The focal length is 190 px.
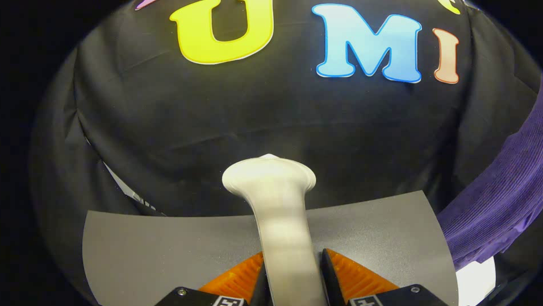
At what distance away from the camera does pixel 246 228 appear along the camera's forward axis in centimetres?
17.9

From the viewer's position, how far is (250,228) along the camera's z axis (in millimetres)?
178

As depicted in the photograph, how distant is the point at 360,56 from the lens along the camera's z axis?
0.442 metres

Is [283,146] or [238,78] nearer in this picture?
[238,78]

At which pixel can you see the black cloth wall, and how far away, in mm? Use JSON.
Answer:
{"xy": [269, 116], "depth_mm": 597}

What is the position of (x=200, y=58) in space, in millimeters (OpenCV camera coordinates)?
(-211, -315, 445)

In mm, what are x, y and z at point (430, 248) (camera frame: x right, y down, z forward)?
(169, 113, 118)

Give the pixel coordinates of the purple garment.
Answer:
[513, 191]

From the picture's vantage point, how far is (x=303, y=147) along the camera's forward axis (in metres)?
0.667

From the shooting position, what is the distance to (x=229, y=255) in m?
0.156

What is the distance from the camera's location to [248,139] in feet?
2.106

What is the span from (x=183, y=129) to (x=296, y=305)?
2.024 ft

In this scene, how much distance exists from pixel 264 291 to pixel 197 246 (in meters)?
0.115

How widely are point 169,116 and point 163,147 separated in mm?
131

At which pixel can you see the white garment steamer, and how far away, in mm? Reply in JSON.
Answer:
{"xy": [284, 230], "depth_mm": 127}

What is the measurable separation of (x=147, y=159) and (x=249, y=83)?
478mm

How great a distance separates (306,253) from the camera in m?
0.113

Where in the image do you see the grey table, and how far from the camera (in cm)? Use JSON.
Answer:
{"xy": [155, 248], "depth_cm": 16.6}

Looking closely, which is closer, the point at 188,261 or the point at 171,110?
the point at 188,261

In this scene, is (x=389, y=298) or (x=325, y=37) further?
(x=325, y=37)

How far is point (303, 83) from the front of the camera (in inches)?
20.70
